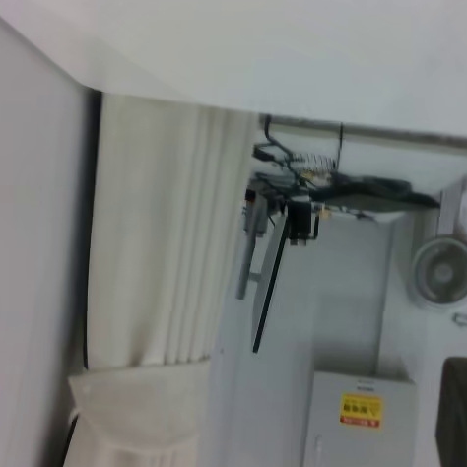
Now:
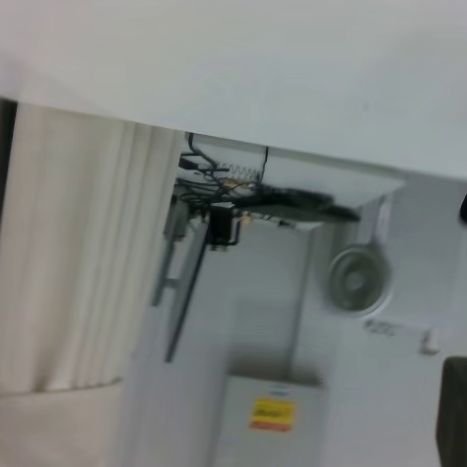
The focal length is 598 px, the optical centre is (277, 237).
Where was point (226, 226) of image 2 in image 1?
[304, 220]
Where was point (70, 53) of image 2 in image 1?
[147, 36]
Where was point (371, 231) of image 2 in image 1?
[454, 221]
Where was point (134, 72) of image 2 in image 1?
[206, 50]
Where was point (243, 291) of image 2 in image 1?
[325, 286]
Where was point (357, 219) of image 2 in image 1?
[437, 206]
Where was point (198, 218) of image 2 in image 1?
[277, 213]
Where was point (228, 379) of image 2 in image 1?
[313, 375]
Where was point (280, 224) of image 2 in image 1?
[358, 216]
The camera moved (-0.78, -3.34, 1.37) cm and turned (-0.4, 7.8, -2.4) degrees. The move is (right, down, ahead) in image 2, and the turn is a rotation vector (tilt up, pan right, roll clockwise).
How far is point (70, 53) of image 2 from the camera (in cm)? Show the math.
Match in image 1: (147, 36)
Lens distortion: small
Without the rotation = (147, 36) rotated by (0.4, -7.8, 2.4) degrees = (67, 16)
Disparity in y = 16 - 53 = -37 px
Pixels from centre = 16 - 237 = -221 px
Depth = (focal length · move down - pixels from centre · move ahead) / disparity = (598 · (-3.34) - (-221) · 1.37) / (-37) = (-1997.32 - (-302.77)) / (-37) = -1694.55 / (-37) = 45.8 cm
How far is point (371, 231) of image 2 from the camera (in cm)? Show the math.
Match in image 1: (454, 221)
Lens distortion: small
Without the rotation = (454, 221) rotated by (0.4, -7.8, 2.4) degrees = (369, 223)
Disparity in y = 223 - 231 = -8 px, too small to triangulate
Depth by eye ≈ 218.4 cm
